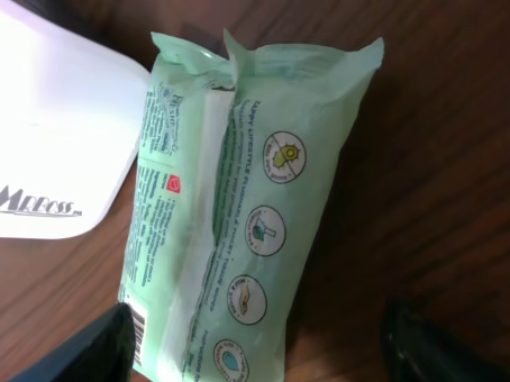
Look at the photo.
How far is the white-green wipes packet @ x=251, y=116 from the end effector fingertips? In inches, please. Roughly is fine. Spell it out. Two inches.
